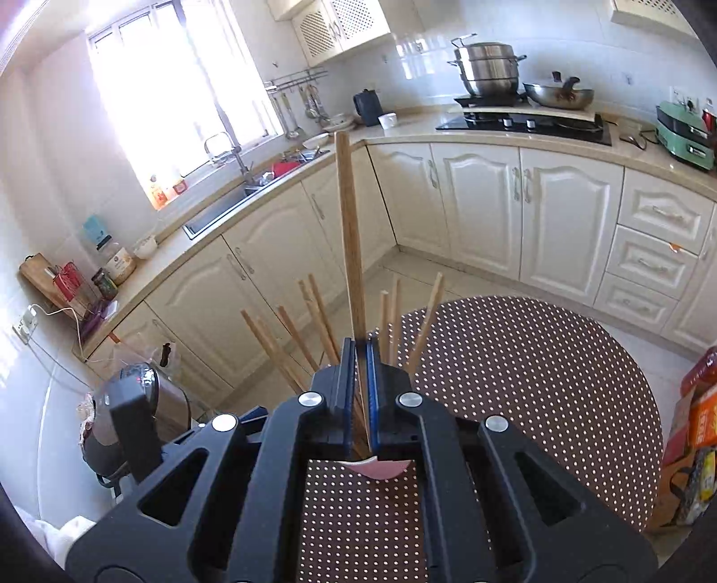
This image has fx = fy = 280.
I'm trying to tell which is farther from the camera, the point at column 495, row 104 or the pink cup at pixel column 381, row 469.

The point at column 495, row 104.

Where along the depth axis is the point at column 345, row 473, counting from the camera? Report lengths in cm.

27.5 centimetres.

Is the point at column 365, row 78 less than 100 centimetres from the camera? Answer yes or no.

No.

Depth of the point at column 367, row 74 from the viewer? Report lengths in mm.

1467 millimetres.

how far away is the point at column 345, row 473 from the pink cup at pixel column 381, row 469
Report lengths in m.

0.082 metres.

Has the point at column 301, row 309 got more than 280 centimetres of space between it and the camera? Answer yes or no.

No.

